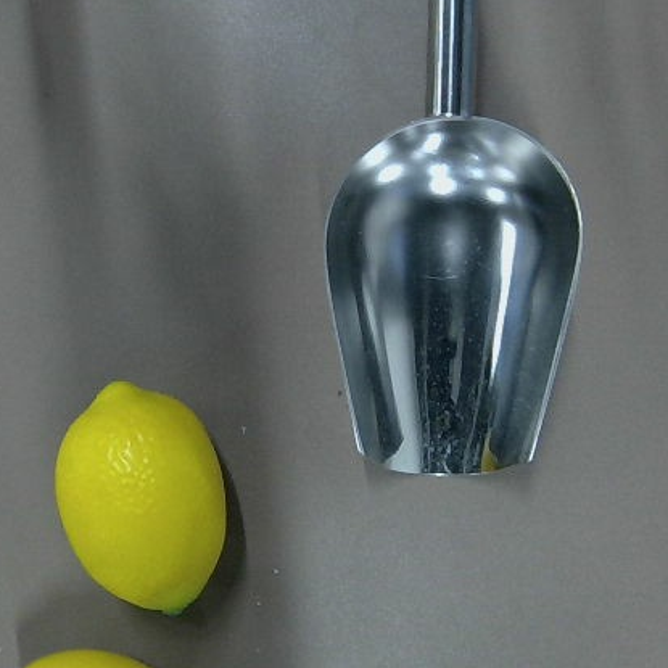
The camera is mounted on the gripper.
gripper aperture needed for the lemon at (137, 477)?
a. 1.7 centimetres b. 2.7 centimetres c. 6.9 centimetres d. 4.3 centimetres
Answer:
c
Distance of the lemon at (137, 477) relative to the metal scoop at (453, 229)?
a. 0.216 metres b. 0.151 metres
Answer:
b
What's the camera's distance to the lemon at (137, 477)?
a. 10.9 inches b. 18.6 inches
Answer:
a
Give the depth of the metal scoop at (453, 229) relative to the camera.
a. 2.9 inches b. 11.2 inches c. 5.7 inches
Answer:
b
